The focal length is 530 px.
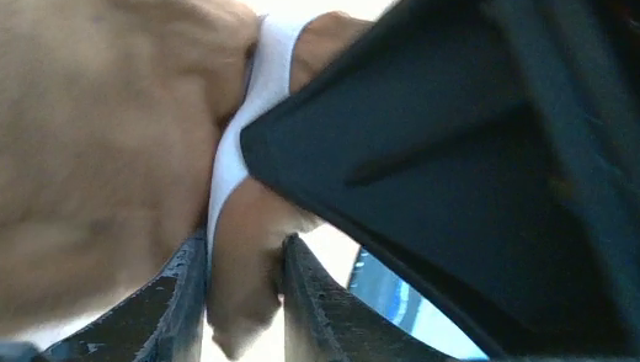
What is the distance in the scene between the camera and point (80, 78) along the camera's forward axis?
0.11 m

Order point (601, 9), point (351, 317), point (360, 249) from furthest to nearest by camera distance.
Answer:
point (360, 249) > point (351, 317) > point (601, 9)

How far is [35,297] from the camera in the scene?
112mm

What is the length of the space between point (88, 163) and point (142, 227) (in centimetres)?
2.4

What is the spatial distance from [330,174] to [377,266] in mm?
202

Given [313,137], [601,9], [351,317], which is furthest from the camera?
[313,137]

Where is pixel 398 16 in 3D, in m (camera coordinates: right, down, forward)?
(0.012, -0.027, 0.089)

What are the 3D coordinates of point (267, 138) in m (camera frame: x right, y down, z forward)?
(-0.013, -0.010, 0.126)

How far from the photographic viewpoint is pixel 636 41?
0.07 metres

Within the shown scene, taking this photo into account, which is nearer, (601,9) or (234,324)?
(601,9)

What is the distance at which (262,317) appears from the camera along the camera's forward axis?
0.462ft

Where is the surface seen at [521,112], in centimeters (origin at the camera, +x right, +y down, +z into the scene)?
(3.0, -1.0, 8.6)

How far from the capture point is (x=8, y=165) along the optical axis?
103 millimetres

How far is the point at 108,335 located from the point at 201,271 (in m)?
0.04

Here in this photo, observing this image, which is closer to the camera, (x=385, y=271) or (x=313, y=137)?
(x=313, y=137)

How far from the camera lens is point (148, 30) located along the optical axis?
128 millimetres

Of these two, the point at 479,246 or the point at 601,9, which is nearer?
the point at 601,9

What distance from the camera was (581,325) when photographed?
0.09 meters

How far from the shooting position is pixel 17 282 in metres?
0.11

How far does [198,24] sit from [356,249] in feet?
0.56

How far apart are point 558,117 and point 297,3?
0.13 meters

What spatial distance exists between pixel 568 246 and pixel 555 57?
1.23 inches

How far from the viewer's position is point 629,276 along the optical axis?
0.224 ft
